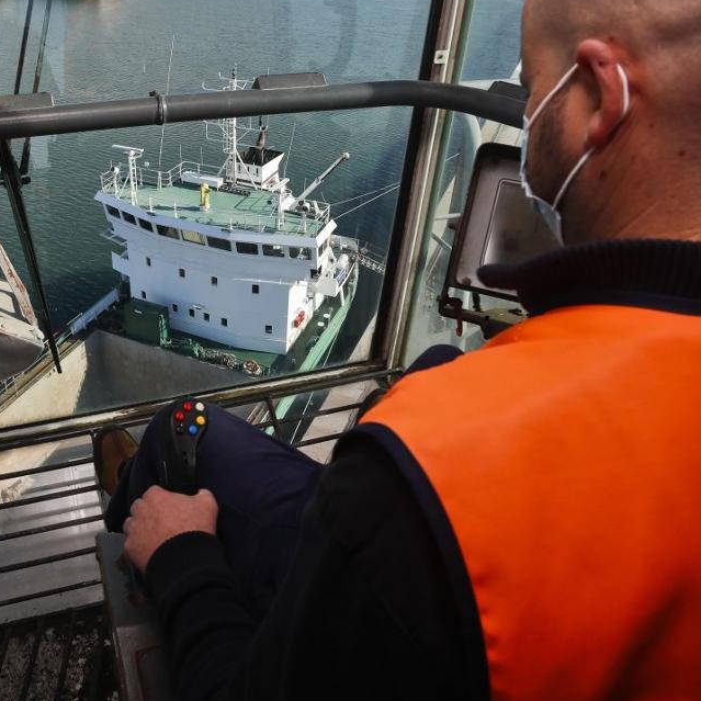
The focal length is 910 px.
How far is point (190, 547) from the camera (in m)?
0.636
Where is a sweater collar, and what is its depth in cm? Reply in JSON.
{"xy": [696, 272], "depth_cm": 41.1}
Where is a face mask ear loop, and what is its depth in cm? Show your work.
Location: (594, 148)
Endpoints: (555, 208), (629, 80)
Size in the image = sqrt((629 - 555)**2 + (208 - 80)**2) = 148 px
True size ~ 7.1 cm
Depth = focal length * true size / size in the image = 910 * 7.1 / 148 = 43.7 cm
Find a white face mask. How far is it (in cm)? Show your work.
Location: (526, 136)
Endpoints: (541, 218), (618, 64)
Size in the image = sqrt((618 - 541)**2 + (218 - 64)**2) = 172 px
True size ~ 10.0 cm
Depth = focal length * true size / size in the image = 910 * 10.0 / 172 = 52.9 cm
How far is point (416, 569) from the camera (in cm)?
38.5
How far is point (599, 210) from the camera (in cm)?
46.3
